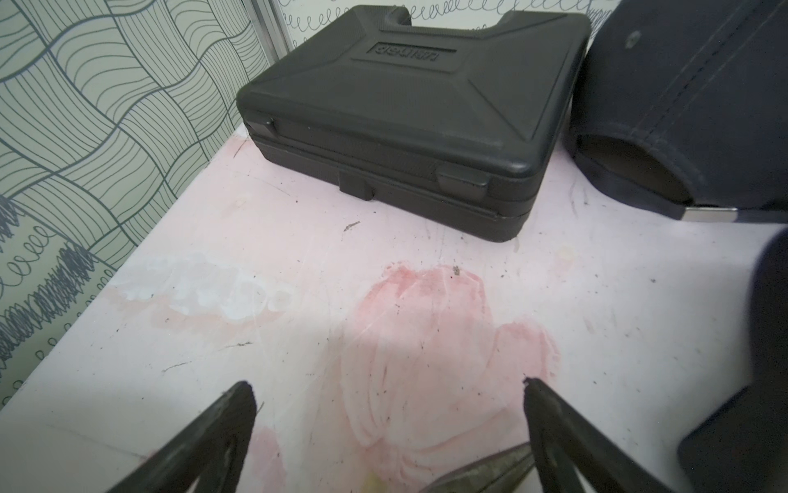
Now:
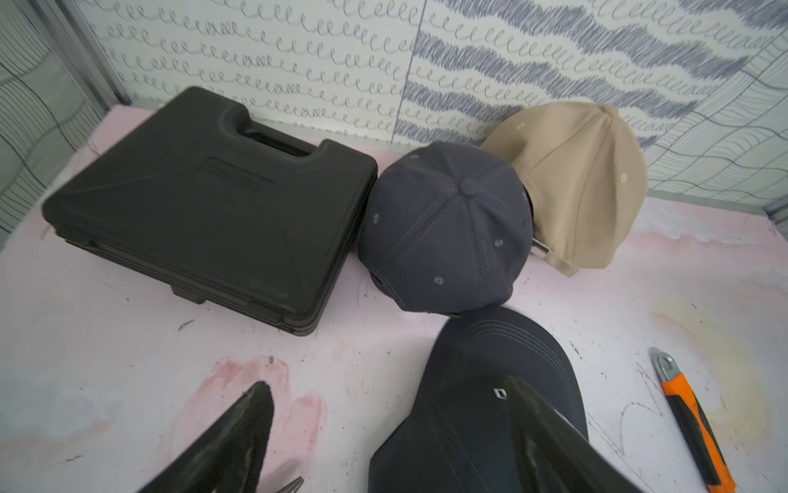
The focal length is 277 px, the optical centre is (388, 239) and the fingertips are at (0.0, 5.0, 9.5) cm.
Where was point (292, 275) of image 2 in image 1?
[500, 124]
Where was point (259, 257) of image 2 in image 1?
[450, 110]
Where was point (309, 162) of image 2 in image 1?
[492, 28]
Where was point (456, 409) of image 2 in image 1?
out of view
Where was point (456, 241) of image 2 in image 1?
out of view
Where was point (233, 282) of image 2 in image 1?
[419, 136]
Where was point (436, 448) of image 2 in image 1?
out of view
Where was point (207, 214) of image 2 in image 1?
[382, 81]
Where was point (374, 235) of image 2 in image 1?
[630, 65]
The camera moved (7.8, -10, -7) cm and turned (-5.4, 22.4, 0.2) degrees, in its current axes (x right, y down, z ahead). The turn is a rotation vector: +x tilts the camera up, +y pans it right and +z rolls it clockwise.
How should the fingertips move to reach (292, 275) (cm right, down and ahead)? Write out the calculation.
In image 1: (500, 124)
Lens distortion: small
Without the rotation = (500, 124) rotated by (5.4, -22.4, -0.2) degrees = (388, 102)
Disparity in y = 102 − 275 = -173 px
Pixels from centre = 102 − 239 = -137 px
Depth = (focal length × move down − pixels from centre × move ahead) ÷ disparity = (277 × (-10) − (-137) × (-7)) ÷ (-173) = (-2770 − 959) ÷ (-173) = -3729 ÷ (-173) = 21.6 cm
Right of the camera ≈ -7.5 cm
Down from the camera ≈ 2.6 cm
From the fingertips = (right, down, depth) − fingertips = (-7.5, 2.6, 21.6) − (0.0, 5.0, 9.5) = (-7.5, -2.4, 12.1) cm
Is that point where the fingertips would close? no
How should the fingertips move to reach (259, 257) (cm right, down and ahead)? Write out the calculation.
In image 1: (450, 110)
Lens distortion: small
Without the rotation = (450, 110) rotated by (5.4, -22.4, -0.2) degrees = (340, 78)
Disparity in y = 78 − 257 = -179 px
Pixels from centre = 78 − 239 = -161 px
Depth = (focal length × move down − pixels from centre × move ahead) ÷ disparity = (277 × (-10) − (-161) × (-7)) ÷ (-179) = (-2770 − 1127) ÷ (-179) = -3897 ÷ (-179) = 21.8 cm
Right of the camera = (x − centre x) × depth ÷ focal length = (259 − 388) × 21.8 ÷ 277 = -10.2 cm
Down from the camera = (y − centre y) × depth ÷ focal length = (257 − 239) × 21.8 ÷ 277 = 1.4 cm
From the fingertips = (right, down, depth) − fingertips = (-10.2, 1.4, 21.8) − (0.0, 5.0, 9.5) = (-10.2, -3.6, 12.3) cm
Is that point where the fingertips would close? no
